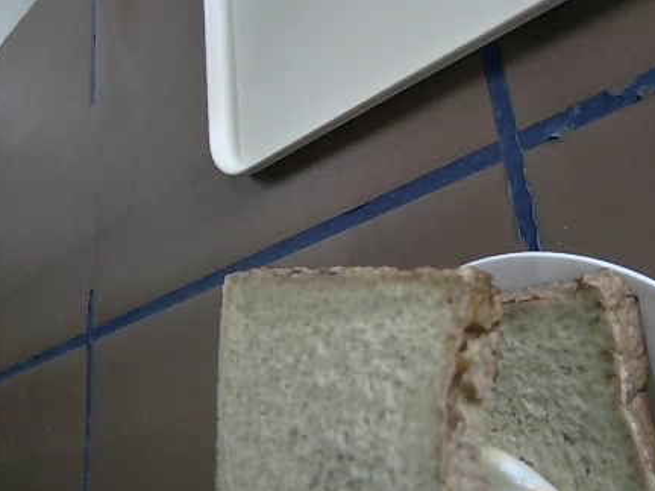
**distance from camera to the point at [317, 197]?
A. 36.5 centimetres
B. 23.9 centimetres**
A. 36.5 centimetres

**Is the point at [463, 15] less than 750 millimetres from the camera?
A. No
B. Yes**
B. Yes

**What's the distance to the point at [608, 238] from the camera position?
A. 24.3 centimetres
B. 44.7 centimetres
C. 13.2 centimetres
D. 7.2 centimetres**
A. 24.3 centimetres

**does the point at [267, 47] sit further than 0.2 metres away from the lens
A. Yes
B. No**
A. Yes

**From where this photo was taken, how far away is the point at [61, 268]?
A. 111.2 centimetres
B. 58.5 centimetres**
B. 58.5 centimetres

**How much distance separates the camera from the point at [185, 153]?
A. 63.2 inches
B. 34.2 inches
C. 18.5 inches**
C. 18.5 inches

